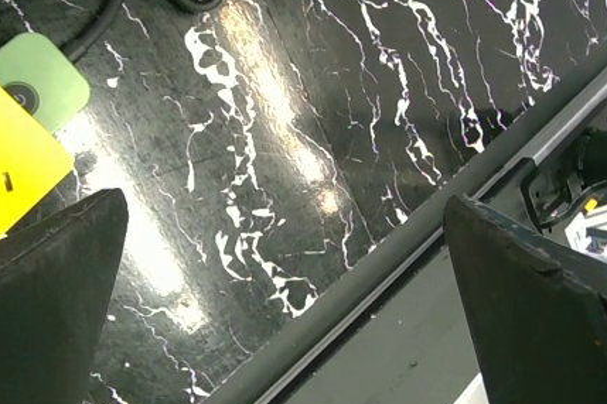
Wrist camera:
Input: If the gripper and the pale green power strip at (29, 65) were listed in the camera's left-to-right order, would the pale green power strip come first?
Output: Yes.
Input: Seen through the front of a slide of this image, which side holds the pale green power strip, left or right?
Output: Left.
